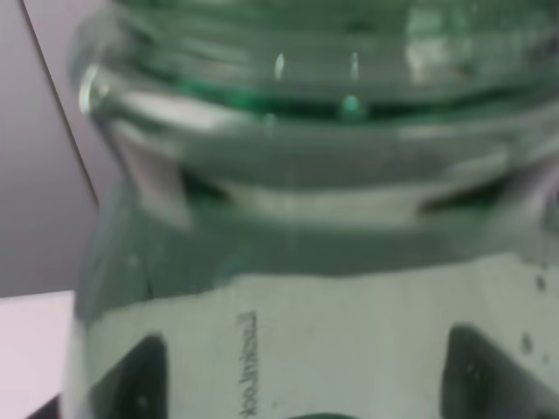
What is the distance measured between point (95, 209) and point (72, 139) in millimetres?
66

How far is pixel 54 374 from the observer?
0.267m

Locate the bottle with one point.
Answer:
(306, 175)

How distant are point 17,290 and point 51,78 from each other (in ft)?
0.699

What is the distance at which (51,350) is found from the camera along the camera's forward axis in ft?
0.916

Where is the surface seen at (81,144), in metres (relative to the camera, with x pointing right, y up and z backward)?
(-0.148, 0.047, -0.403)

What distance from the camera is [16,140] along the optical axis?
39.9cm

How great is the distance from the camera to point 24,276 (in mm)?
475

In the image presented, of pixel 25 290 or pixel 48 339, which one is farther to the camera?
pixel 25 290

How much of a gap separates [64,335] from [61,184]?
0.561 ft

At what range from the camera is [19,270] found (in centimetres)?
47.1

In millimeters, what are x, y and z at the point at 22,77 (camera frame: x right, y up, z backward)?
(-177, 89, -370)

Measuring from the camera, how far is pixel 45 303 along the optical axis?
0.308 meters

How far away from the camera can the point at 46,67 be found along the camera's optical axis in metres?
0.368

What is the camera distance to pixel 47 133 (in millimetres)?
396

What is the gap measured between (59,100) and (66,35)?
0.049 meters
